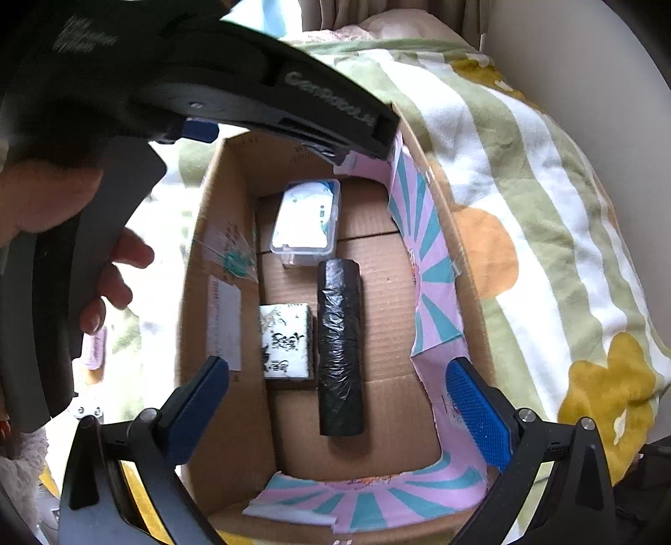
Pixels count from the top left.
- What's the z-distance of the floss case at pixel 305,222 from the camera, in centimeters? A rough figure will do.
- About 23 cm from the camera.
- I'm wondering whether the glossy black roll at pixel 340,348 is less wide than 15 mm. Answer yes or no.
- No
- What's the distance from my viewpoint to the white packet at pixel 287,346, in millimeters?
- The white packet at pixel 287,346 sits about 201 mm away.
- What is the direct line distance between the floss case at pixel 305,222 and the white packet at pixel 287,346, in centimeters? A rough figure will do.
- About 11 cm, straight-line.
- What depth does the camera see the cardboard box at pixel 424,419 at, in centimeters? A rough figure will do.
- Looks like 18 cm.
